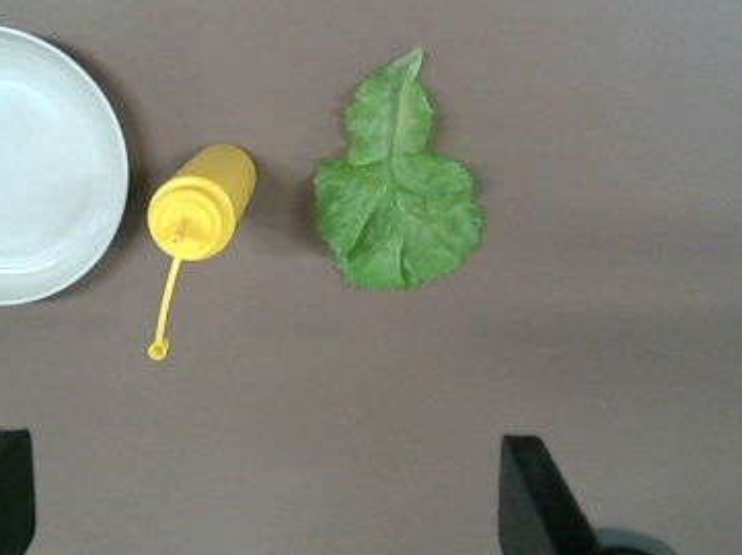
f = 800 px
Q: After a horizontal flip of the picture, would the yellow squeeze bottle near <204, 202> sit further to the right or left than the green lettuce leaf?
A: Right.
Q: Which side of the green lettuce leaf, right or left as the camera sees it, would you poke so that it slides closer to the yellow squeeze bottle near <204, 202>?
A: Right.
